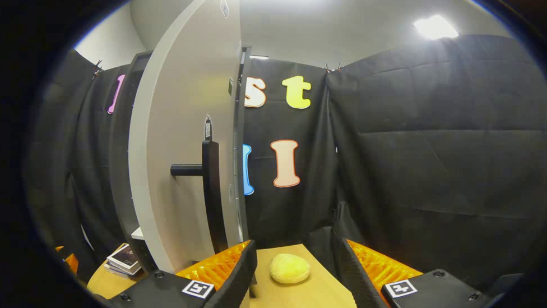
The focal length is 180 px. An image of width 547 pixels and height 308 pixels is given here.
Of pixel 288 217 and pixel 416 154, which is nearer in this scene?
pixel 416 154

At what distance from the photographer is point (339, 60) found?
119.4 cm

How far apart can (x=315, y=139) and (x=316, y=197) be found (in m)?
0.403

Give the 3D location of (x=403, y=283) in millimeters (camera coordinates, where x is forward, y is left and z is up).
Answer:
(48, -63, -73)

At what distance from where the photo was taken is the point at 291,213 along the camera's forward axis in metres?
0.991

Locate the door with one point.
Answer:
(185, 146)

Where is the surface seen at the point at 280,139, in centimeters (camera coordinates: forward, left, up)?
(102.7, -3.9, 9.5)

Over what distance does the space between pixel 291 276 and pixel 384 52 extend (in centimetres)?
132.6

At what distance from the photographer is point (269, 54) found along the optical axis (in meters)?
1.127

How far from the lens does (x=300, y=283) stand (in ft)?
1.616

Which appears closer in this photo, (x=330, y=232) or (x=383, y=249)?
(x=383, y=249)

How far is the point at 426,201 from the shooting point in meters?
0.486

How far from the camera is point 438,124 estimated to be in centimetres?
47.5

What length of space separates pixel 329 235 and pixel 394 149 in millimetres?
700

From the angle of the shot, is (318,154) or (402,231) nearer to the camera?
(402,231)

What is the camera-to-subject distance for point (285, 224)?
0.971 m

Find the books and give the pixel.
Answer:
(124, 258)

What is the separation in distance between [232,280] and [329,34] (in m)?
1.821

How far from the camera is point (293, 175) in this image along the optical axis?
1.021 m
